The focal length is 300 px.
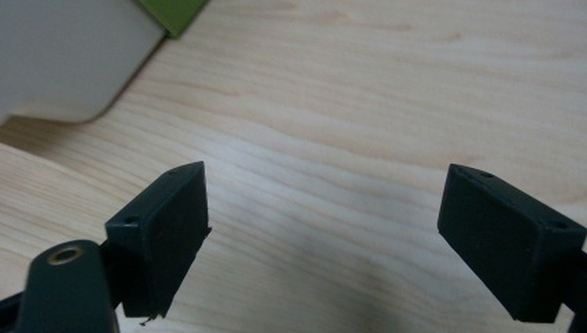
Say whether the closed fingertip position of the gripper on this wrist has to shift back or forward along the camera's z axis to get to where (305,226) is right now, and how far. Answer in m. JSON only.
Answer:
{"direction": "forward", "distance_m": 0.025}

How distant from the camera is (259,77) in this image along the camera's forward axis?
0.19 m

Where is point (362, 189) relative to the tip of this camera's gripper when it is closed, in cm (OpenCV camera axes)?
(2.4, 0.5, 3.3)

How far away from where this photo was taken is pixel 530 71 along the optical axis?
18.1cm

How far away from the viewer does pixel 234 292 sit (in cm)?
12.4

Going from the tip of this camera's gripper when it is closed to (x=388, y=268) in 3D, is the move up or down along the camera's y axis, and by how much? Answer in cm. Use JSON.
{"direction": "down", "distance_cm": 3.6}

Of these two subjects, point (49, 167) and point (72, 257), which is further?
point (49, 167)

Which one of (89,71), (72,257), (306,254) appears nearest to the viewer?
(72,257)

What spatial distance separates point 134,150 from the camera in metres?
0.16

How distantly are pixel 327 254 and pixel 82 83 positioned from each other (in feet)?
0.49

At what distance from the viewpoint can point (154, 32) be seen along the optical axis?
0.630 ft

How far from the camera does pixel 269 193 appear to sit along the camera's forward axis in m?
0.15

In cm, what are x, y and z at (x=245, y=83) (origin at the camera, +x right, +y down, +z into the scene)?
(-2.9, -5.0, 18.4)

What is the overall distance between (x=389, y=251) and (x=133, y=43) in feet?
0.60

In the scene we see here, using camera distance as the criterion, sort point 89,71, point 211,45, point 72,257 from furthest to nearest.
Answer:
point 211,45
point 89,71
point 72,257

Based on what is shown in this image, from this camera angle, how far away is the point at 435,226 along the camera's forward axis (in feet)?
0.44

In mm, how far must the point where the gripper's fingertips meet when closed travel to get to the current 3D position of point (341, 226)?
34

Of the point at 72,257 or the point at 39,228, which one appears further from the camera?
the point at 39,228

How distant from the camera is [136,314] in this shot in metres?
0.07

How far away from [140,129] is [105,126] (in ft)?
0.07

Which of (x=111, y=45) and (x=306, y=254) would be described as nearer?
(x=306, y=254)

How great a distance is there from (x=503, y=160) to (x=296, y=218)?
0.11 m

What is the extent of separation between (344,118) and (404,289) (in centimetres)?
9.1

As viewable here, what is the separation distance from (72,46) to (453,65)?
211 mm

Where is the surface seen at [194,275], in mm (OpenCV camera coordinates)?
(-42, 46, 127)

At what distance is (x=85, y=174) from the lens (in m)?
0.15

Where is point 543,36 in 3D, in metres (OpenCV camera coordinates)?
(0.165, -0.085, 0.197)
